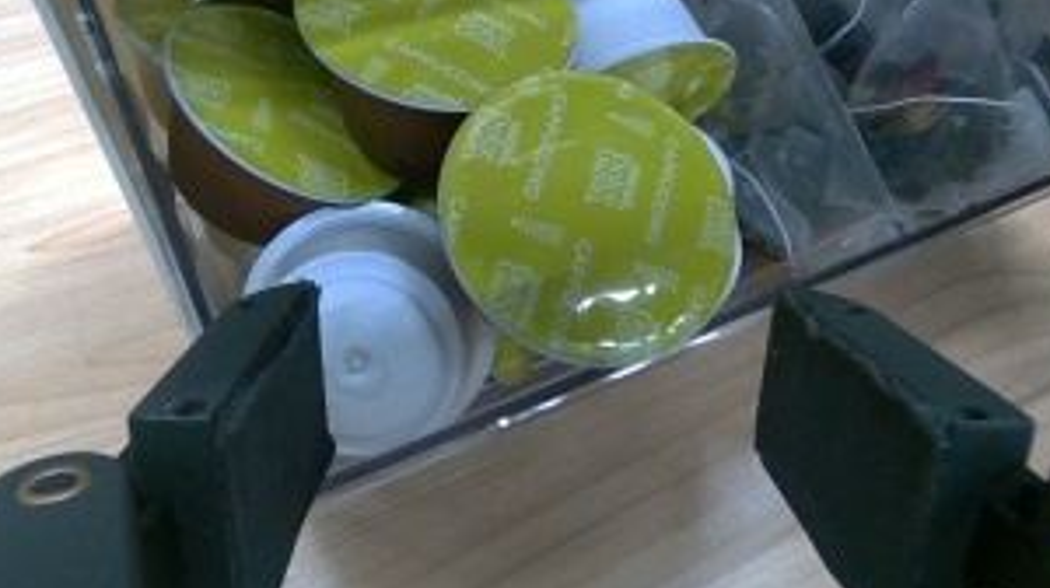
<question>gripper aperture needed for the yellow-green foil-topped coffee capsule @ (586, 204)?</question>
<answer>2.1 inches</answer>
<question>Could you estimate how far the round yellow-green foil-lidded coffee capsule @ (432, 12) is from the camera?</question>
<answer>5.4 inches</answer>
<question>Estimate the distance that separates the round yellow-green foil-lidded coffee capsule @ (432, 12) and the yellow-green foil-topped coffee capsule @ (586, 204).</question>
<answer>1.9 inches</answer>
